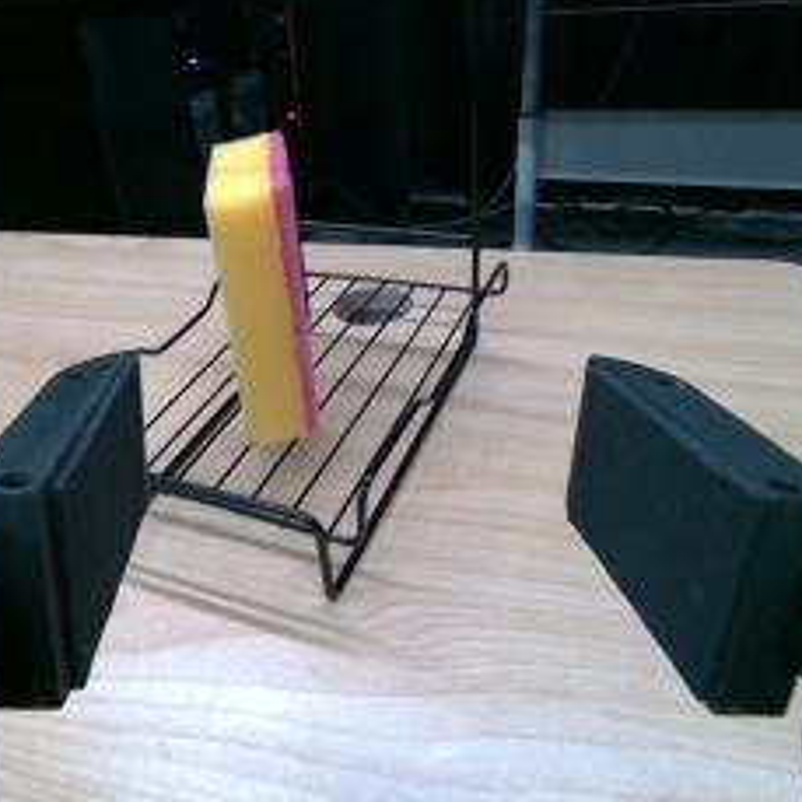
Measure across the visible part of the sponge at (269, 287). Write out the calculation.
Real span: about 3.0 cm
Edge pixels: (224, 294), (303, 283)
Span in pixels = sqrt((303 - 224)^2 + (294 - 283)^2) = 80 px
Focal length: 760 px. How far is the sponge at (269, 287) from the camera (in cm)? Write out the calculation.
Depth = focal length * real span / span in pixels = 760 * 3.0 / 80 = 28.5 cm
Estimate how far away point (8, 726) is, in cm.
26.6
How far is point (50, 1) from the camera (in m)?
1.363
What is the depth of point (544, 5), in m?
1.489
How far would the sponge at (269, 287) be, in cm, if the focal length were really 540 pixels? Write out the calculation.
Depth = focal length * real span / span in pixels = 540 * 3.0 / 80 = 20.2 cm
